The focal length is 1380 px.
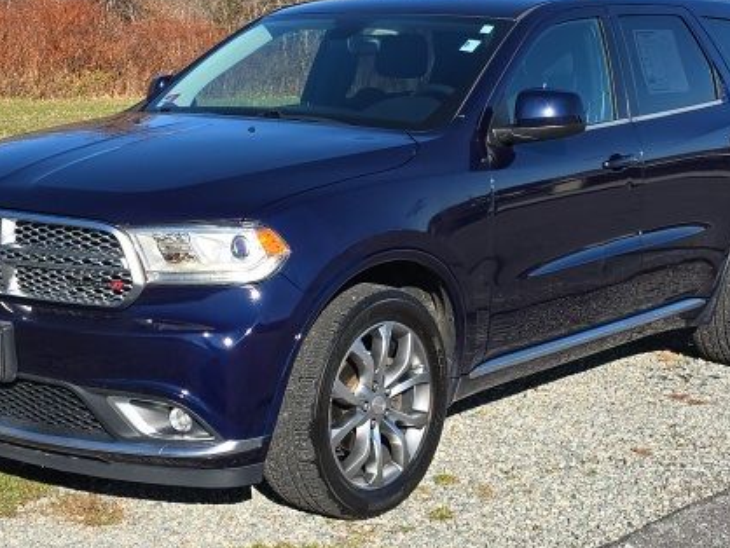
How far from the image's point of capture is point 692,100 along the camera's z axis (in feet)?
20.7

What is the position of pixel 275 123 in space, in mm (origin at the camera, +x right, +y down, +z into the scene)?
(-341, -573, 5213)

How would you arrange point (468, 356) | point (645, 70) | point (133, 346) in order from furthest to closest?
1. point (645, 70)
2. point (468, 356)
3. point (133, 346)

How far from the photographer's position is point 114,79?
28304 millimetres

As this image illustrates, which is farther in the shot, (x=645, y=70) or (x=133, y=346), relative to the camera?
(x=645, y=70)

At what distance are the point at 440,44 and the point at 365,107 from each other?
438 mm

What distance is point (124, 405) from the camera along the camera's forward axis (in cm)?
418

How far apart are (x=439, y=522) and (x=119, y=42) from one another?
82.9 ft

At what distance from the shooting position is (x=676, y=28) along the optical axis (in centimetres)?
642

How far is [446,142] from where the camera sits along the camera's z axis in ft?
16.2

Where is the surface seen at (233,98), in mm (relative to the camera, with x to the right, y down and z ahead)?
(-555, -739, 5786)

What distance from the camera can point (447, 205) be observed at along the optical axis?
4800 mm

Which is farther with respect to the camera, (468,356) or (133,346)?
(468,356)

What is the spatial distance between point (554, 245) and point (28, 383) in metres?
2.10

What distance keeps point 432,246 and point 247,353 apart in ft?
2.98

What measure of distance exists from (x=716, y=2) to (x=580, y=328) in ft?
7.27

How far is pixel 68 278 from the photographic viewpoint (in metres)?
4.23

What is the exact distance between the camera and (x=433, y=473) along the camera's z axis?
516cm

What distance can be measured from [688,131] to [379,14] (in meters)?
1.49

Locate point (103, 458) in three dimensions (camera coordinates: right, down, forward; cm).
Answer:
(-80, 56, 423)

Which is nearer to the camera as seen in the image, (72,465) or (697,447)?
(72,465)

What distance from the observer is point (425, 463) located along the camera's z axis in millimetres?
4838

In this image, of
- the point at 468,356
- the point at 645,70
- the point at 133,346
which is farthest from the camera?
the point at 645,70
